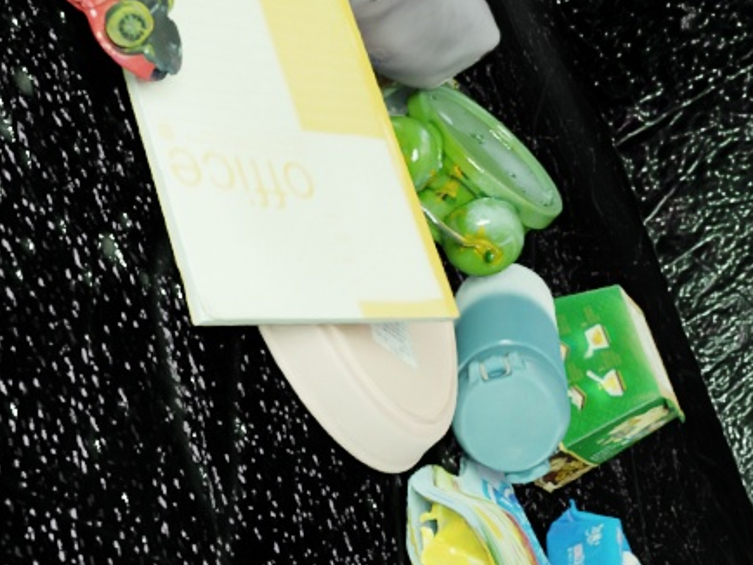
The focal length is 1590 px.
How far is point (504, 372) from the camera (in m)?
0.851
